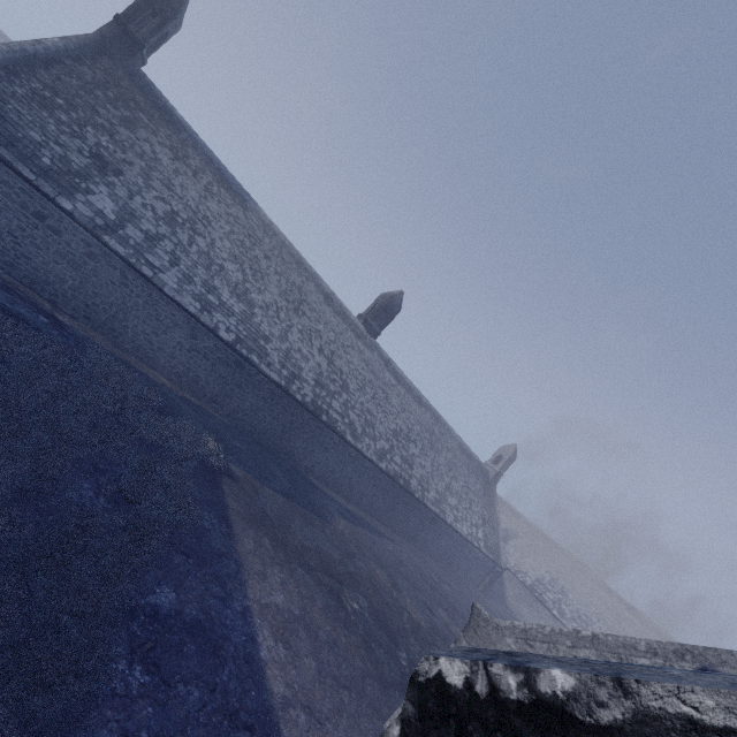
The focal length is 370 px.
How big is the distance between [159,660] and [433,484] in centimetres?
2415

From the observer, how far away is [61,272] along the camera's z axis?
13.0 metres

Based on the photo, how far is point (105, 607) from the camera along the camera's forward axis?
5355 mm

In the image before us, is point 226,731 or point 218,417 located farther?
point 218,417

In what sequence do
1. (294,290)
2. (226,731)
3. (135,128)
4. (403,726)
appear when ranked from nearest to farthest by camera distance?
1. (403,726)
2. (226,731)
3. (135,128)
4. (294,290)

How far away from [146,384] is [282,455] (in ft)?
26.2

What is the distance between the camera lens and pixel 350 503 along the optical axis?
2275 centimetres

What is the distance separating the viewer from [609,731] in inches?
61.1

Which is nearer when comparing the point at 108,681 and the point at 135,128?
the point at 108,681

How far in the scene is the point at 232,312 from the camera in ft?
55.3

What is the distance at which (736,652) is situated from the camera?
6102 mm

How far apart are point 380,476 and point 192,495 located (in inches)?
609

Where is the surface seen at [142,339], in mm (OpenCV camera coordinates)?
(-9062, -1176, 14758)

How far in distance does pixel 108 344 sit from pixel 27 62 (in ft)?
32.7

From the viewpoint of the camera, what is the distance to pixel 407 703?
187 cm

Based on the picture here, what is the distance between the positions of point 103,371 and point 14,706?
924 centimetres

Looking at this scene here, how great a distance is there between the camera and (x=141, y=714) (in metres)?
4.73

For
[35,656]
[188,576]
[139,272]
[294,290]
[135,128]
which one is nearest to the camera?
[35,656]

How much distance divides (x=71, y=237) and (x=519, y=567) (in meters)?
48.2

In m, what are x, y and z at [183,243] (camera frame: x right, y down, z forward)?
(-7.94, -5.37, 15.84)

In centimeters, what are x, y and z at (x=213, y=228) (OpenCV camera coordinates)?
(-736, -664, 1750)

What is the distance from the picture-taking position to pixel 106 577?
18.0 ft

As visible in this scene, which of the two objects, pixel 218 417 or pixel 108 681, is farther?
pixel 218 417
